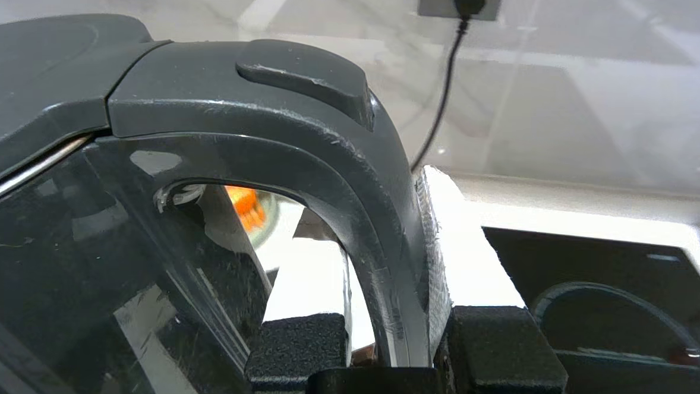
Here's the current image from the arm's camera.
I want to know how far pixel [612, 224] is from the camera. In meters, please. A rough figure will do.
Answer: around 0.57 m
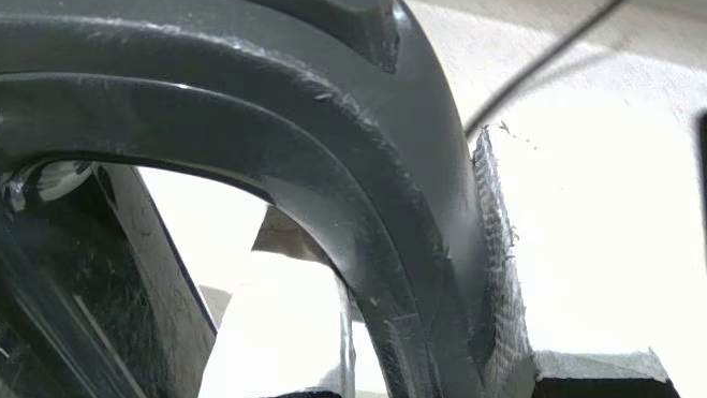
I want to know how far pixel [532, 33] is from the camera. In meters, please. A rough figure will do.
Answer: around 0.56 m
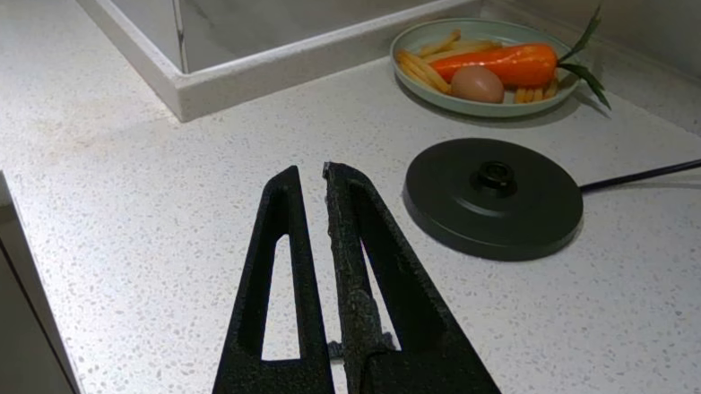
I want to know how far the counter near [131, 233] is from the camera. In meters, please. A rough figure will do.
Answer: around 0.45 m
